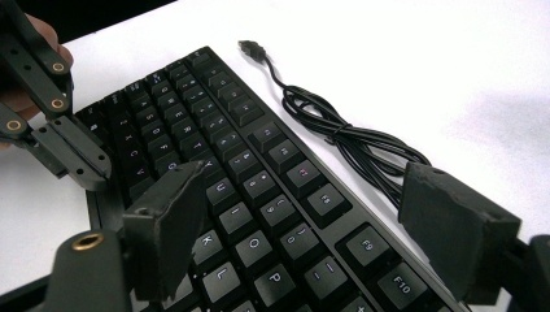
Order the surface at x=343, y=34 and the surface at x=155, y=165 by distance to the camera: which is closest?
the surface at x=155, y=165

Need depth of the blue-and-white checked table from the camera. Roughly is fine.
I can't answer that: there isn't a blue-and-white checked table in the photo.

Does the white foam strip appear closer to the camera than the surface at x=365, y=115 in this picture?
I can't tell, because I don't see any white foam strip.

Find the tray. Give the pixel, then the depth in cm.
I don't see the tray anywhere in the frame.

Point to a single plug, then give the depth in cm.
x=251, y=50, 26 centimeters

